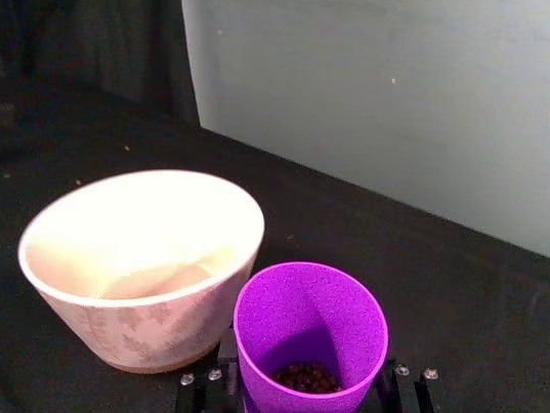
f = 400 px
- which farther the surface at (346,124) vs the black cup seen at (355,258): Black cup not visible.
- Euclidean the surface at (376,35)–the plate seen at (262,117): Not in frame.
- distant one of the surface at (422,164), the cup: The surface at (422,164).
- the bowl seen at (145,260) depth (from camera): 0.300 meters.
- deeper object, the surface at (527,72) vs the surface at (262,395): The surface at (527,72).
